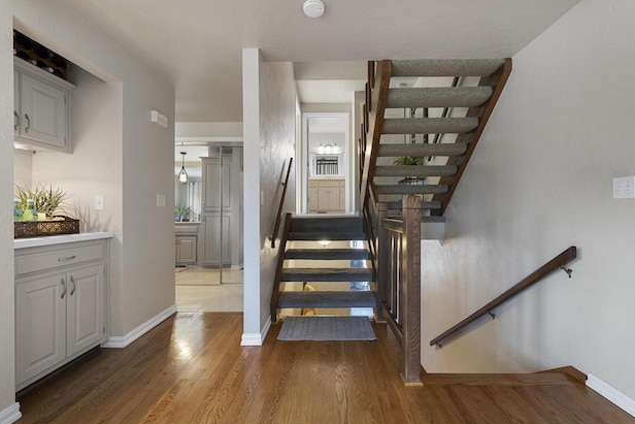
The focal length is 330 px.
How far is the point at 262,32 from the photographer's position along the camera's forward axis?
2375 mm

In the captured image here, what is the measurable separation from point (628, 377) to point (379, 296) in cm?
178

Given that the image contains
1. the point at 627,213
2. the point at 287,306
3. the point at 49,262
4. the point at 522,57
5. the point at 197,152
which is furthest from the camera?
the point at 197,152

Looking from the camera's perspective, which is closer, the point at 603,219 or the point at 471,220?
the point at 603,219

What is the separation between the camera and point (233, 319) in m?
3.36

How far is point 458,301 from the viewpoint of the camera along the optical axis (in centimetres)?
371

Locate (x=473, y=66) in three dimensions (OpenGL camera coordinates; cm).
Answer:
(133, 124, -283)

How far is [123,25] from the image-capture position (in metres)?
2.31

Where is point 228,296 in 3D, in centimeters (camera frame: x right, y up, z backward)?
(-116, -110, -434)

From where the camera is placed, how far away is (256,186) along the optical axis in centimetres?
263

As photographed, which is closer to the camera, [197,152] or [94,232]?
[94,232]

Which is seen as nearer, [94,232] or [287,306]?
[94,232]

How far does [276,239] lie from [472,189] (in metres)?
2.08

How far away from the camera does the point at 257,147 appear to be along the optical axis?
8.62 feet

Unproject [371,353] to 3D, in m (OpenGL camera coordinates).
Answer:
(0.39, -1.03, -2.42)

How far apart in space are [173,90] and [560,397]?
4.07 metres

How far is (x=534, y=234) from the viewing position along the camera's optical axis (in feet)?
7.93

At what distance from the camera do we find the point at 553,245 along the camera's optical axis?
224 cm

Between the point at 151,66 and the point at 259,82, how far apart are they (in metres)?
1.12

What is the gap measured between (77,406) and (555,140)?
330 centimetres

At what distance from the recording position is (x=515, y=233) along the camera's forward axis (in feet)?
8.68

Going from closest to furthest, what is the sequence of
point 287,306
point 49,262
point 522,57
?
point 49,262
point 522,57
point 287,306

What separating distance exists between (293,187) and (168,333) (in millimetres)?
2854
